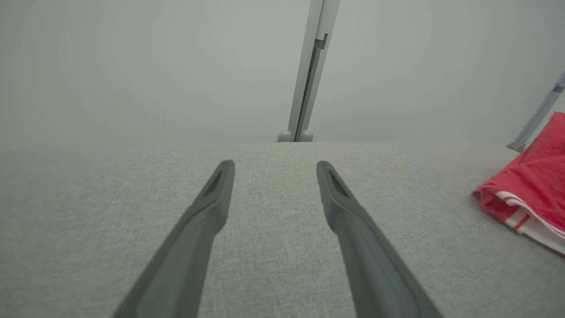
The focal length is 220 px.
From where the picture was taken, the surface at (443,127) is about 78 centimetres away.
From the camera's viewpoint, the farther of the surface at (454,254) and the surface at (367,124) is the surface at (367,124).
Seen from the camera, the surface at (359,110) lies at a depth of 66 centimetres.
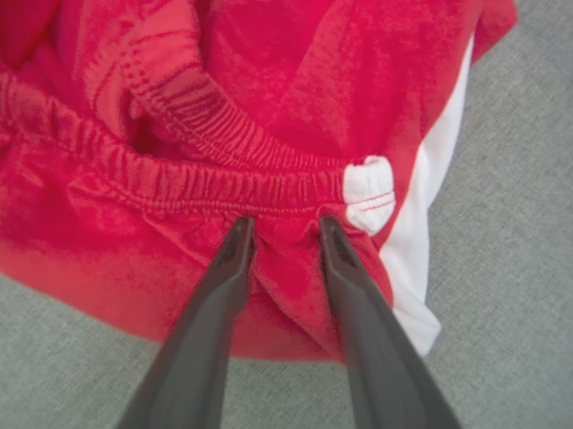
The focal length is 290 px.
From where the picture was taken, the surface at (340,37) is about 10 centimetres away.
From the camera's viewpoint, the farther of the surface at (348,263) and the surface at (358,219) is the surface at (358,219).
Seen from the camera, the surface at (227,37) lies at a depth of 11 centimetres.
